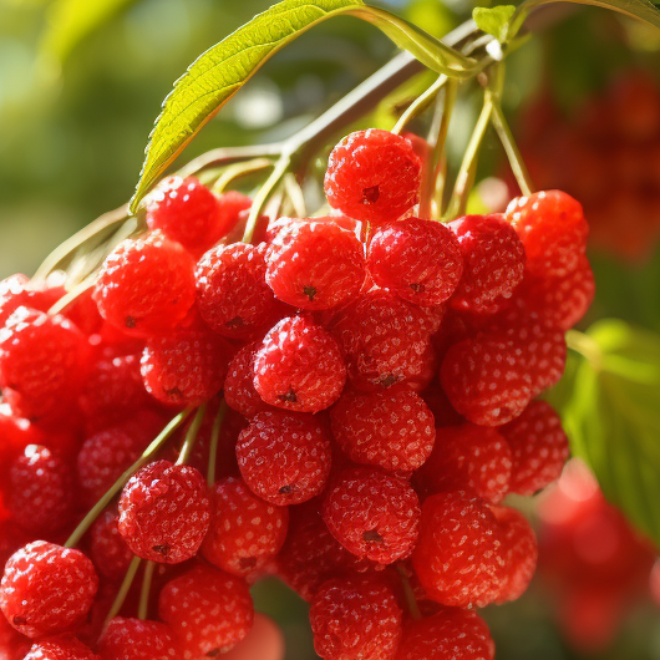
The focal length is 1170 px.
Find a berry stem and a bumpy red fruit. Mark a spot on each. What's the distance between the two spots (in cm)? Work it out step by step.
Berry stem: at (125, 478), depth ≈ 14.4 cm
Bumpy red fruit: at (457, 551), depth ≈ 13.6 cm
Difference across the image ≈ 4.0 cm
Depth difference = 14.4 - 13.6 = 0.8 cm
Straight-line distance = sqrt(difference across the image^2 + depth difference^2) = sqrt(4.0^2 + 0.8^2) = 4.1 cm
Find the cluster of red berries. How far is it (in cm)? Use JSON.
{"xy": [239, 456], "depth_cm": 13.6}
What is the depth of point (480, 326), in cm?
14.8
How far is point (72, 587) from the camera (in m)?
0.14
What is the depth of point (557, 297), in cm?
14.8
